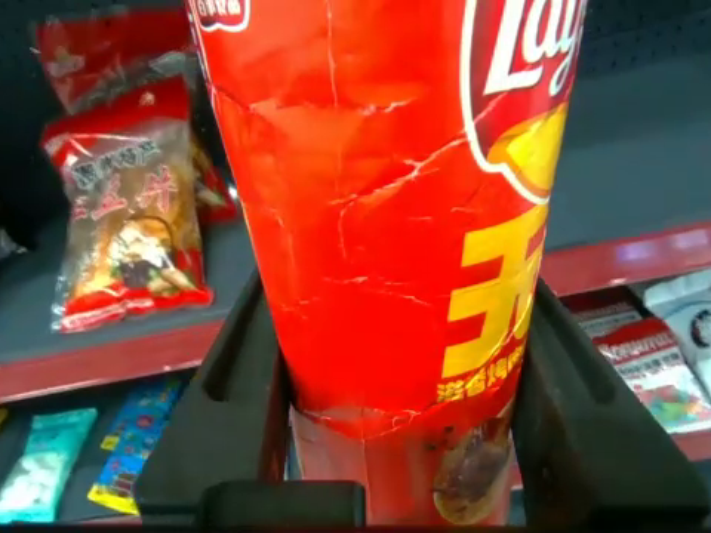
At what distance from the camera does the point at column 11, row 339 appear?
A: 1.03 m B: 0.50 m C: 2.13 m
B
How far does the camera sit from the point at column 605, row 311?
A: 0.81 m B: 0.46 m
A
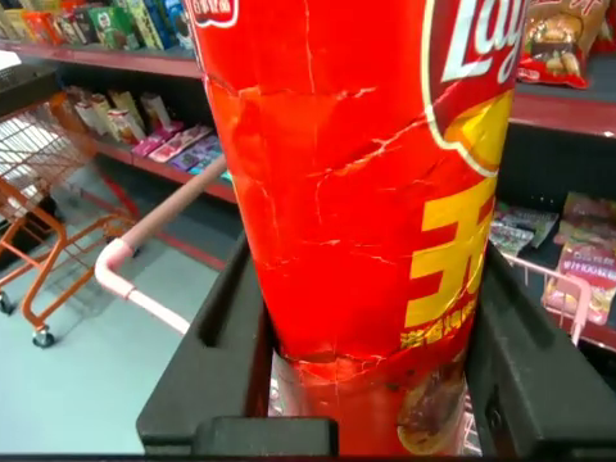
At what distance from the camera does the point at column 503, row 234 appear?
A: 0.86 m B: 0.43 m
A
How far does the camera sit from the point at column 109, row 380?
A: 1.54 m B: 1.05 m C: 2.25 m
A
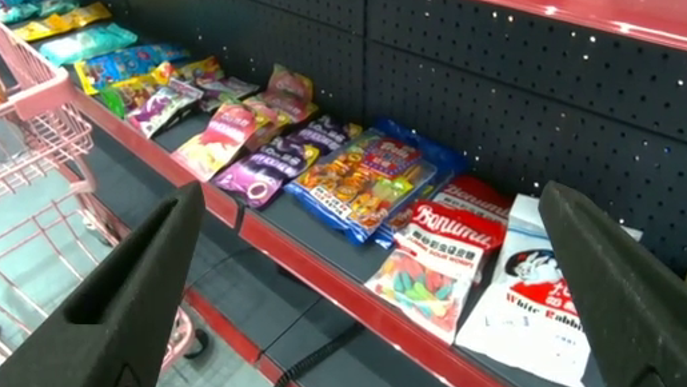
At what distance from the camera does the point at column 456, row 366 appear?
A: 0.49 m B: 1.73 m C: 0.92 m D: 3.27 m
A
How far does the camera sit from the point at column 276, row 318?
A: 2.02 m B: 0.97 m C: 0.23 m D: 0.47 m
B
